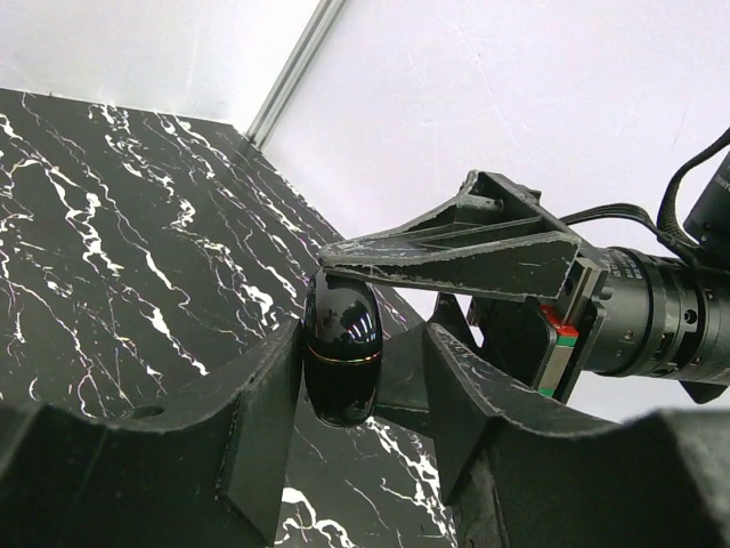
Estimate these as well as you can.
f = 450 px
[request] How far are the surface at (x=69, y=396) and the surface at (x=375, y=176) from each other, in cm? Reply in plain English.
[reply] Around 57.4cm.
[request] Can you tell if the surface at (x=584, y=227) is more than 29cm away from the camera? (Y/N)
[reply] Y
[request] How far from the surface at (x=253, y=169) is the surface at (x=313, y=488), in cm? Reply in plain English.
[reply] Approximately 51.4cm.
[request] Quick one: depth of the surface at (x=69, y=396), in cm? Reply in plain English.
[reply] The surface at (x=69, y=396) sits about 29.8cm away.
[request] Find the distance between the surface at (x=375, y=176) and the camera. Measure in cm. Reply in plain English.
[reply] I'd estimate 76.4cm.
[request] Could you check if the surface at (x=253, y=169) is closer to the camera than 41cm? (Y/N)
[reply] N
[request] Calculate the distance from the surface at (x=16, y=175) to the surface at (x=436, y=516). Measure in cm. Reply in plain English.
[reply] About 50.6cm.
